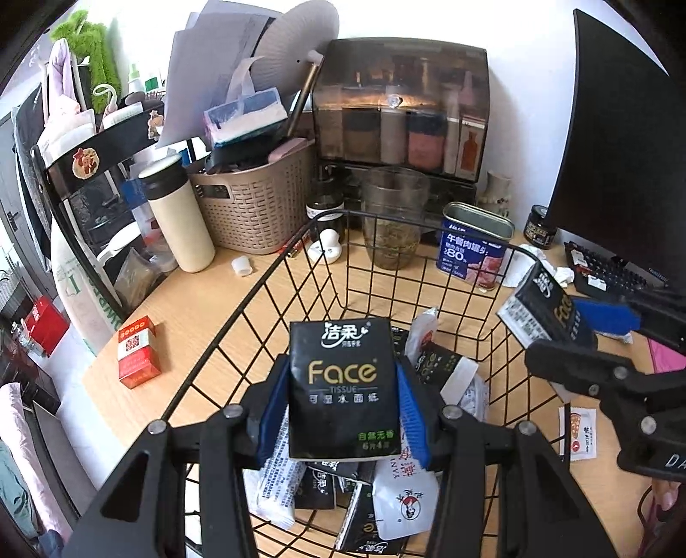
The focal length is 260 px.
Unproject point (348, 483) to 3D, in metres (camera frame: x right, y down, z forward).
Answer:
(0.006, 0.137, 0.152)

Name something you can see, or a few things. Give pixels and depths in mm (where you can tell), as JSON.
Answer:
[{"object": "cream flask", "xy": [180, 219], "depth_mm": 305}, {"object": "glass jar", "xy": [392, 214]}, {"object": "smoked-plastic storage cabinet", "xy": [401, 102], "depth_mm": 264}, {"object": "opened blue luncheon-meat tin", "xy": [473, 244]}, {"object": "wooden desk", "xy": [180, 343], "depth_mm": 279}, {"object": "black wire basket", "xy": [274, 274]}]

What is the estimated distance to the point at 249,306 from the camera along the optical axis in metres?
0.318

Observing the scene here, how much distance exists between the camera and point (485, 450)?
60 mm

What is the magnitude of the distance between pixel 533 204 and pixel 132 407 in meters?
0.699

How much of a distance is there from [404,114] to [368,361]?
311 mm

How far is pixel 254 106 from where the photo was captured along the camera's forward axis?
0.254 meters

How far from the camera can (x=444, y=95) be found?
0.781 feet

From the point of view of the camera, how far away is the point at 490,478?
0.160 m

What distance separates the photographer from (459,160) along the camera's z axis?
284 mm

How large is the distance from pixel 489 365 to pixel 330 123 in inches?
14.49

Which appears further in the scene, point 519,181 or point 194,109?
point 519,181

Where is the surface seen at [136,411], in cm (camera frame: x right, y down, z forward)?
(-23.3, 13.7, 21.2)

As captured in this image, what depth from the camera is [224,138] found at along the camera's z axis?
0.251 meters

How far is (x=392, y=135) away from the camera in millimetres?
300

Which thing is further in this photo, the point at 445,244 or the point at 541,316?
the point at 445,244

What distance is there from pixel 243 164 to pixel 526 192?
0.478 m
